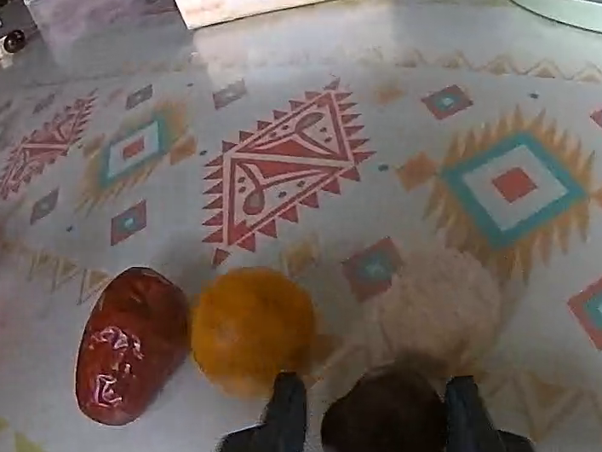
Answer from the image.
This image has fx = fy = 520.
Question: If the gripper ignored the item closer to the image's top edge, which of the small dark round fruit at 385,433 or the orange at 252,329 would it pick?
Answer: The small dark round fruit.

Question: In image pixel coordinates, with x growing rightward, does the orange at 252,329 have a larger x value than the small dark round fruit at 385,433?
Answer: No.

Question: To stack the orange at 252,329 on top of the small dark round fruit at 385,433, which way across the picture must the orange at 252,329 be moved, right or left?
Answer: Right.

